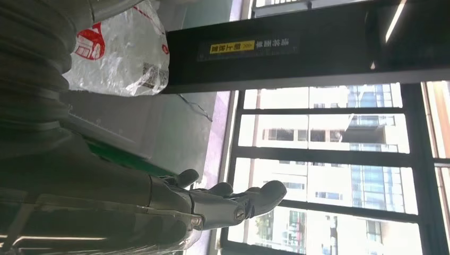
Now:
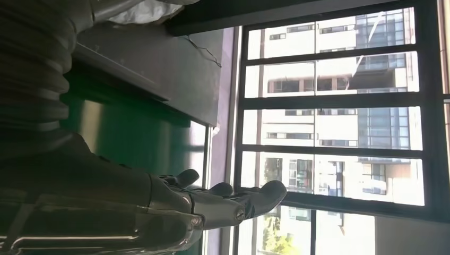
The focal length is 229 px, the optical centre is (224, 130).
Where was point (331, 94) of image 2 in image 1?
[324, 149]
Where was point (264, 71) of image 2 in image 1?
[258, 121]
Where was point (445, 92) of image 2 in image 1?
[435, 156]
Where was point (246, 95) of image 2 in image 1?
[240, 143]
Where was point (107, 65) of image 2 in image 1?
[81, 126]
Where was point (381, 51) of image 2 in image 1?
[371, 111]
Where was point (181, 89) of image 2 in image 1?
[166, 145]
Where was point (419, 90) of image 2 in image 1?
[409, 151]
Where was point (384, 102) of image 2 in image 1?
[376, 161]
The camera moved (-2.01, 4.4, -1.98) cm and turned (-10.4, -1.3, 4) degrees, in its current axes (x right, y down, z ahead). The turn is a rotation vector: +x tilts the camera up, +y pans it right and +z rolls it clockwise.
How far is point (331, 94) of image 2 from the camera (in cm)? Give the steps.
Same point in image 1: (324, 149)
Lens distortion: small
Corrected for the turn = (324, 149) rotated by (10.4, 1.3, -4) degrees = (330, 100)
Parallax in y = 100 - 94 = 6 px, too small to triangulate
Estimated depth ≈ 210.3 cm
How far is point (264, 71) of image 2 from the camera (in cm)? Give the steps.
Same point in image 1: (258, 121)
Lens distortion: small
Corrected for the turn = (258, 121) rotated by (10.4, 1.3, -4) degrees = (262, 76)
Parallax in y = 76 - 71 = 5 px, too small to triangulate
Estimated depth ≈ 238.9 cm
